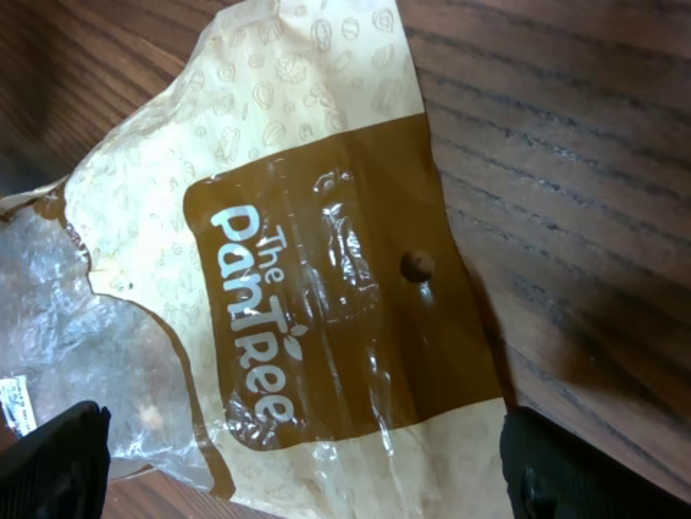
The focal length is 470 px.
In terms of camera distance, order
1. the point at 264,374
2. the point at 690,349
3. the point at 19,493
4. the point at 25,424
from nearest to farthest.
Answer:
the point at 19,493
the point at 690,349
the point at 264,374
the point at 25,424

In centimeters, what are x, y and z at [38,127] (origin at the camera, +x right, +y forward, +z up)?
(-12.9, 18.7, 5.5)

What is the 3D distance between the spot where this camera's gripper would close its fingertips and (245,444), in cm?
3.7

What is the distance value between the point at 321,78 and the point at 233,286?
56 millimetres

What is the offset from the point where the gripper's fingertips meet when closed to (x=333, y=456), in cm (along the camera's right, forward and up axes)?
(0.3, 2.1, -1.4)

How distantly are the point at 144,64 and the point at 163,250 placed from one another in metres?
0.067

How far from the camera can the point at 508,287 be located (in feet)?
0.360

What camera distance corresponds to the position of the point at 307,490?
4.70 inches

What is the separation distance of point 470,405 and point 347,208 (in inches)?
2.19

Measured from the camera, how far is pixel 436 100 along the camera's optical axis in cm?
10.8

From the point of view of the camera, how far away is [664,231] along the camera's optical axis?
3.67 inches

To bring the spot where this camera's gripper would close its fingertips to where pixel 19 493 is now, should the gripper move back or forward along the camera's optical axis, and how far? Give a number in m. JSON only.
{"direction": "back", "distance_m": 0.030}

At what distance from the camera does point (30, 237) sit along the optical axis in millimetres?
151

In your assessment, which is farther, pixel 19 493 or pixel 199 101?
pixel 199 101

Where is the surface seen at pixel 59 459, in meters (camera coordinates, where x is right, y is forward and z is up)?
(-0.048, 0.075, -0.033)

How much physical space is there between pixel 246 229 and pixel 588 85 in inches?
3.15

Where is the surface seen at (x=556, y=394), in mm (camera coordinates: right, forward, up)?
(48, 110, -31)

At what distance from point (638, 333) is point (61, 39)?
0.672ft

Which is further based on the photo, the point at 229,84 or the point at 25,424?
the point at 25,424

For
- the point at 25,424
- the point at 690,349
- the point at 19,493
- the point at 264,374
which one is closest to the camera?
the point at 19,493

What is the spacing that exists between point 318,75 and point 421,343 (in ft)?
0.222

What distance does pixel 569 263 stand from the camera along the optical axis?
10.3 cm

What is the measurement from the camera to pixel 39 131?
7.37 inches

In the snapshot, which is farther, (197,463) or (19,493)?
(197,463)

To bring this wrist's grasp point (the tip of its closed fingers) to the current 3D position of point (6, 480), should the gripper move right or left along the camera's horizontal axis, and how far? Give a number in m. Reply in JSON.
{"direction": "left", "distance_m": 0.041}

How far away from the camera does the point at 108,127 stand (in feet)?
0.542

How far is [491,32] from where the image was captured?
9.9cm
